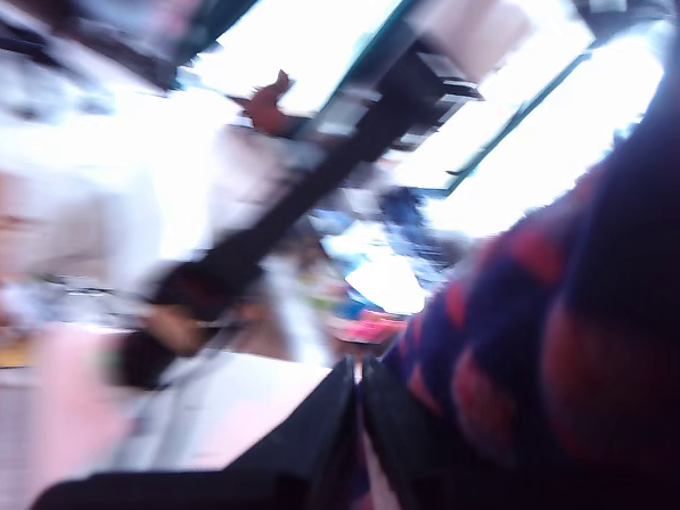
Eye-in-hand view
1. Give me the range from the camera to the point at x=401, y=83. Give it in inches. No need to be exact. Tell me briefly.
The camera sees the point at x=401, y=83 at a depth of 17 in.
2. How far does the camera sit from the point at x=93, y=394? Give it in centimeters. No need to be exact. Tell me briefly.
The point at x=93, y=394 appears at a camera distance of 45 cm.
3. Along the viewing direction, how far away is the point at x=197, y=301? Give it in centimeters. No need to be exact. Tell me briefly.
In camera coordinates, the point at x=197, y=301 has a depth of 42 cm.
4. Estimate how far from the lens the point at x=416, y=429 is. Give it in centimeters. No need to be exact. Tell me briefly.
From where the picture was taken, the point at x=416, y=429 is about 9 cm away.
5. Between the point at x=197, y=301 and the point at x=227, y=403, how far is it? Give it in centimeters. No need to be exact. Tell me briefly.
The 3D distance between the point at x=227, y=403 and the point at x=197, y=301 comes to 17 cm.
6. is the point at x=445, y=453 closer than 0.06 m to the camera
no
